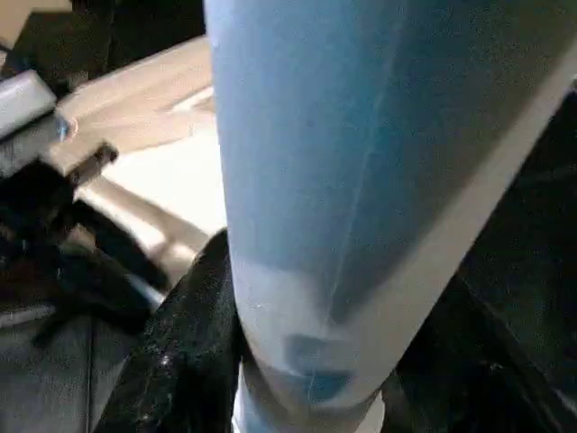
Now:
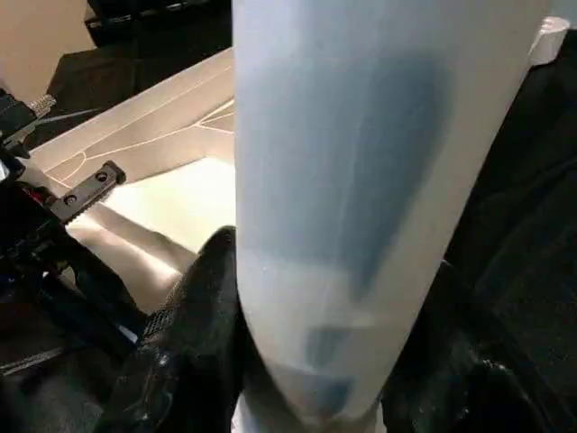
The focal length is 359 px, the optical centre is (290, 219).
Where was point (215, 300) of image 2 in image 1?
on the gripper
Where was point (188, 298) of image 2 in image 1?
on the gripper
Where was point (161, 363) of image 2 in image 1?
on the gripper
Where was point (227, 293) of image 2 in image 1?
on the gripper
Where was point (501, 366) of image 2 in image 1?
on the gripper
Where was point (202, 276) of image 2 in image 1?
on the gripper
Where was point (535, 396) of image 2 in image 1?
on the gripper
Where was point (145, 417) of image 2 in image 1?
on the gripper
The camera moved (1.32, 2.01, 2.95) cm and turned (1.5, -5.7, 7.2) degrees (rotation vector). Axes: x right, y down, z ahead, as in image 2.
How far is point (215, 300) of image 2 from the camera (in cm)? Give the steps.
Match in image 1: it moves with the camera, so can't triangulate
Depth ≈ 6.6 cm
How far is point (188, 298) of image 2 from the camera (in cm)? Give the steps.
Match in image 1: it moves with the camera, so can't triangulate
Depth ≈ 6.6 cm
